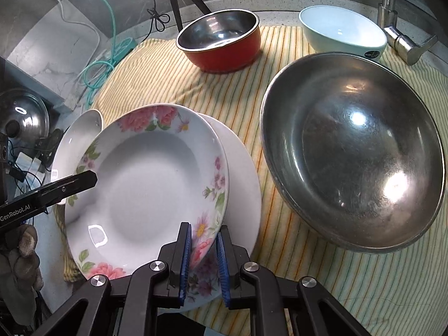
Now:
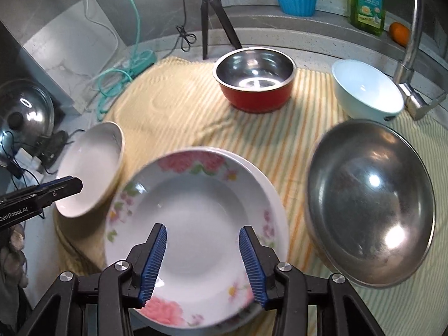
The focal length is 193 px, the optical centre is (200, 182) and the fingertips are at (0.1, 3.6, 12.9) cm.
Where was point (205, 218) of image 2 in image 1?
[166, 176]
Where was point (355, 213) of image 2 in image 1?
[341, 161]
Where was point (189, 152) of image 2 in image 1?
[146, 108]
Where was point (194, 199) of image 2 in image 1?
[153, 156]
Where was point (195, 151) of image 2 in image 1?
[151, 107]
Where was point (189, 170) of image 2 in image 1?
[146, 127]
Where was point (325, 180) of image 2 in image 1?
[292, 122]
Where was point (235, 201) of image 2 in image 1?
[189, 152]
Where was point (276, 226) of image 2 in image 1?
[228, 174]
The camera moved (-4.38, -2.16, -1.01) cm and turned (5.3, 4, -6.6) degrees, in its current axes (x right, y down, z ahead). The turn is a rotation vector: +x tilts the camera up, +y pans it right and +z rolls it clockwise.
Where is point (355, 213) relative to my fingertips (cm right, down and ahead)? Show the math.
Same point in image 1: (341, 161)
Lens distortion: too large to triangulate
Depth by eye ≈ 12.6 cm
Right of the camera ≈ 13.5 cm
Down from the camera ≈ 2.7 cm
From the fingertips = (right, down, depth) − fingertips = (13.5, 2.7, 12.6) − (0.1, 3.6, 12.9) = (13.4, -0.9, -0.3) cm
Would the fingertips close on that exact spot? no
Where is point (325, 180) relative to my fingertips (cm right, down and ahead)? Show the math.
Same point in image 1: (292, 122)
Lens distortion: too large to triangulate
Depth by eye ≈ 13.5 cm
Right of the camera ≈ 10.3 cm
Down from the camera ≈ -0.1 cm
From the fingertips = (right, down, depth) − fingertips = (10.3, -0.1, 13.5) − (0.1, 3.6, 12.9) = (10.2, -3.7, 0.6) cm
Would the fingertips close on that exact spot? no
